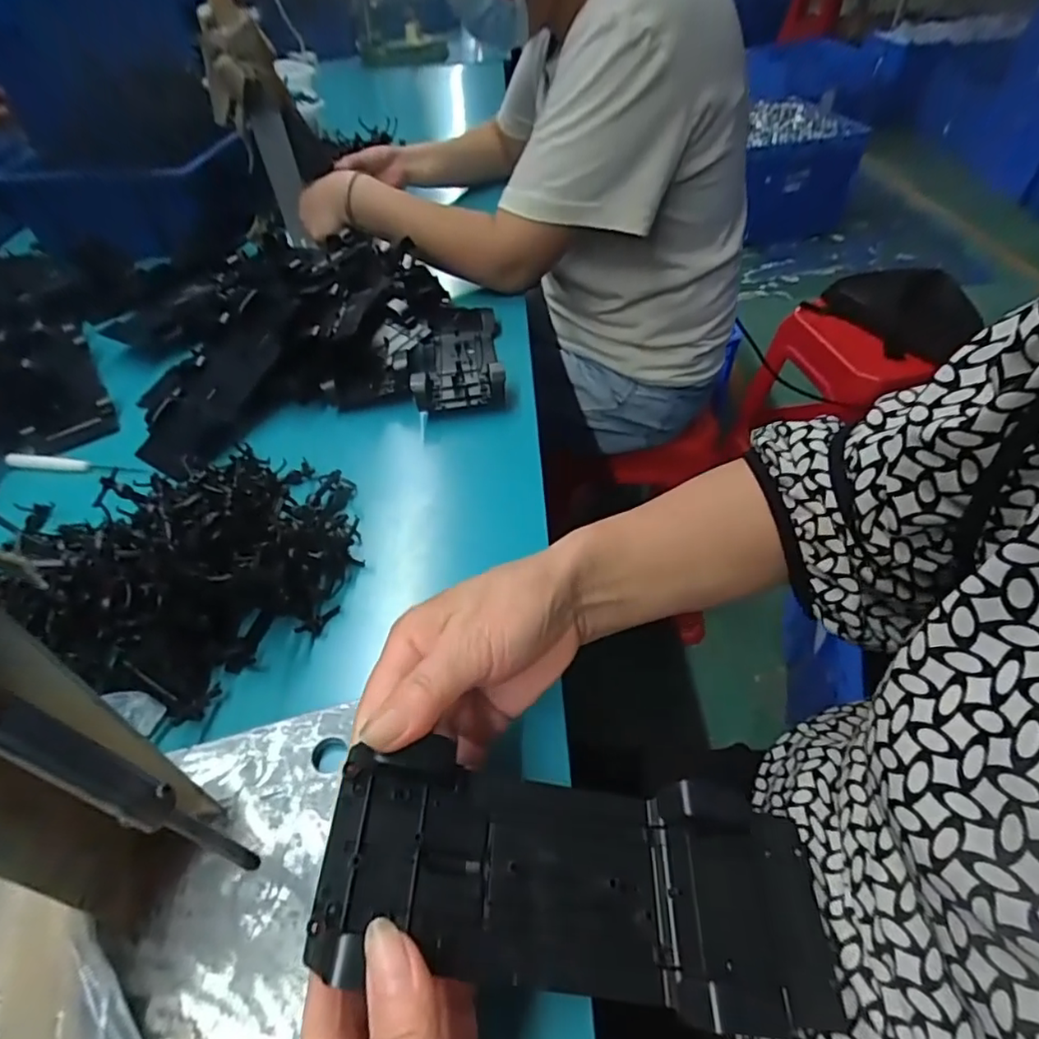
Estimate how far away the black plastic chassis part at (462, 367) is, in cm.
55.3
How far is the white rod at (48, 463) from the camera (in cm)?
51.5
